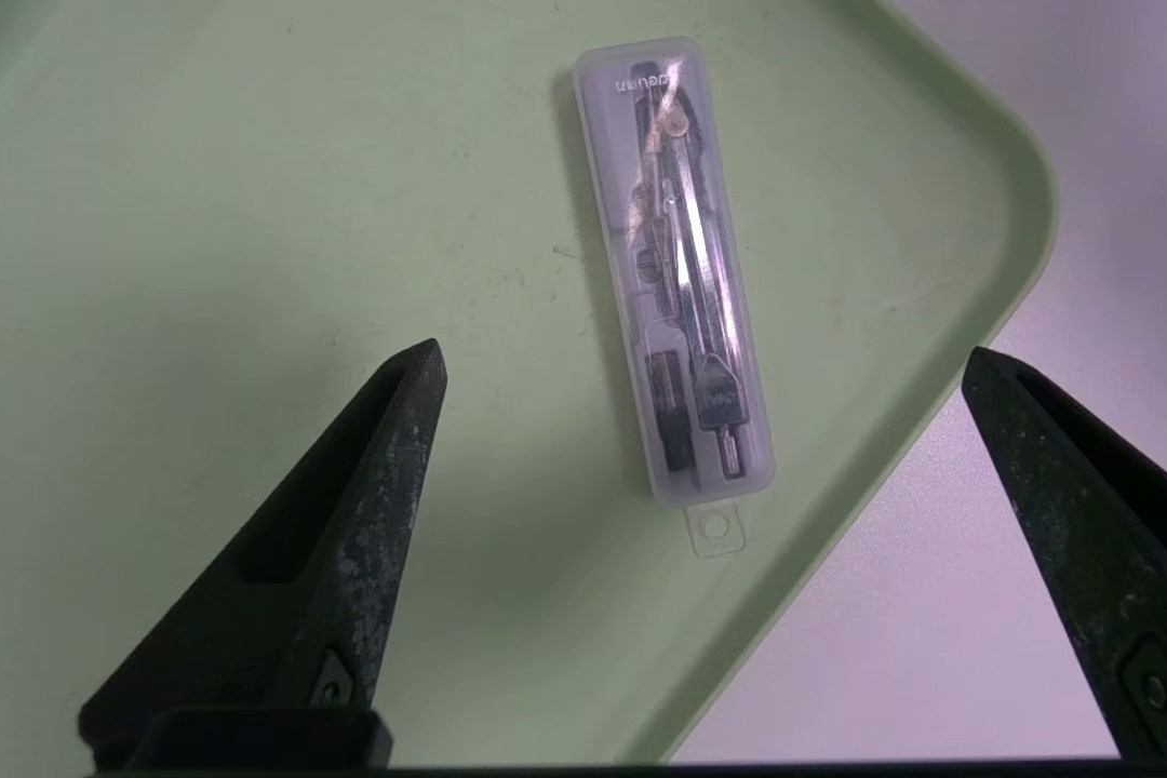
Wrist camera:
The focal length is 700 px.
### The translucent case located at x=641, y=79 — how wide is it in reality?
roughly 3.5 centimeters

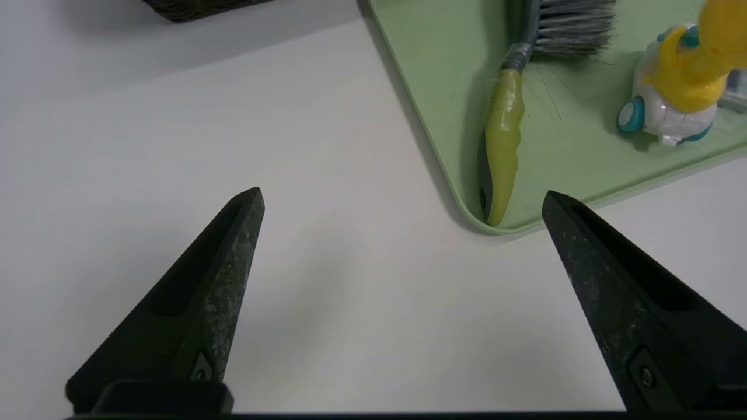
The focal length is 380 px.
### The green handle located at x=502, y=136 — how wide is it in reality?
roughly 2.6 centimeters

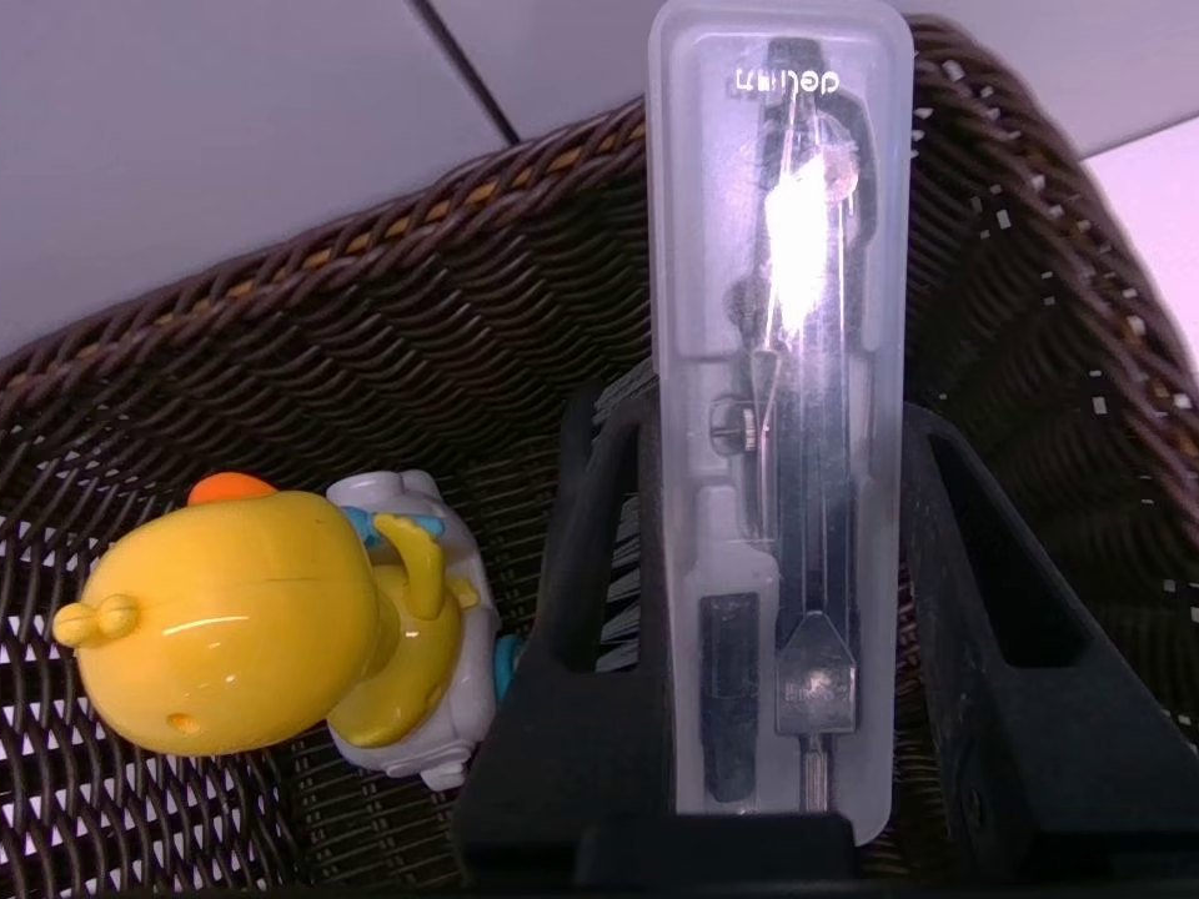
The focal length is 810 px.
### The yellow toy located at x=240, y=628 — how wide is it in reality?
roughly 5.2 centimeters

